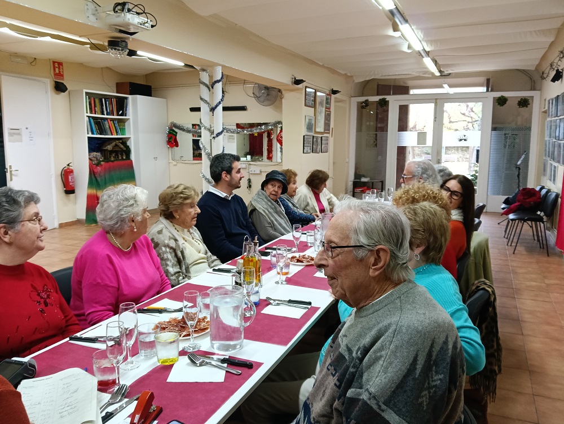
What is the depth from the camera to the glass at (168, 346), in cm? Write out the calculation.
Edges: (167, 332), (167, 365)
Actual size across the view ≈ 10.4 cm
Size in pixels = 365 - 332 = 33 px
Focal length ≈ 440 px
Depth = focal length * actual size / size in pixels = 440 * 10.4 / 33 = 138.7 cm
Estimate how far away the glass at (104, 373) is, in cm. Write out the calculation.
Edges: (102, 349), (108, 392)
Actual size across the view ≈ 12.2 cm
Size in pixels = sqrt((108 - 102)^2 + (392 - 349)^2) = 43 px
Depth = focal length * actual size / size in pixels = 440 * 12.2 / 43 = 124.8 cm
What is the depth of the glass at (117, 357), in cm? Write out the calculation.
Edges: (112, 321), (119, 383)
Actual size across the view ≈ 18.6 cm
Size in pixels = sqrt((119 - 112)^2 + (383 - 321)^2) = 62 px
Depth = focal length * actual size / size in pixels = 440 * 18.6 / 62 = 132.0 cm
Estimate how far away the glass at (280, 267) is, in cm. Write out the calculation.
Edges: (281, 247), (280, 284)
Actual size across the view ≈ 18.5 cm
Size in pixels = sqrt((281 - 280)^2 + (284 - 247)^2) = 37 px
Depth = focal length * actual size / size in pixels = 440 * 18.5 / 37 = 220.0 cm
